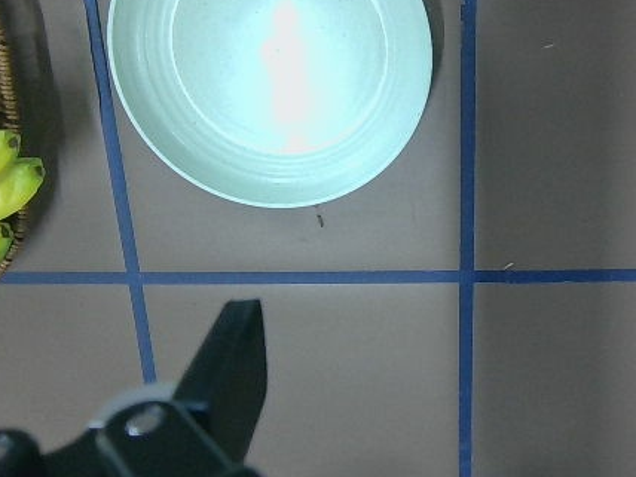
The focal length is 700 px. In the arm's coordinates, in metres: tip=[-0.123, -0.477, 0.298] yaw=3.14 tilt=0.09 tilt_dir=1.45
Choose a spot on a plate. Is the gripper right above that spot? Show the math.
Plate: pixel (269, 48)
Going straight down, the gripper lands at: (454, 68)
Offset right in the picture ~ -0.116 m
Offset up in the picture ~ 0.016 m
Picture right, in the arm's axes = (cos(yaw), sin(yaw)) = (cos(3.14), sin(3.14)) = (-1.000, 0.002)
Picture up, in the arm's axes = (-sin(yaw), cos(yaw)) = (-0.002, -1.000)
Move = offset right * picture right + offset up * picture up = -0.116 * (-1.000, 0.002) + 0.016 * (-0.002, -1.000) = (0.116, -0.016) m
Target = tip + move = (-0.123, -0.477) + (0.116, -0.016) = (-0.007, -0.493) m
Distance to move = sqrt(0.116**2 + (-0.016)**2) = 0.117 m
Lined up (within 0.02 m)? 0.117 >= 0.02, so no
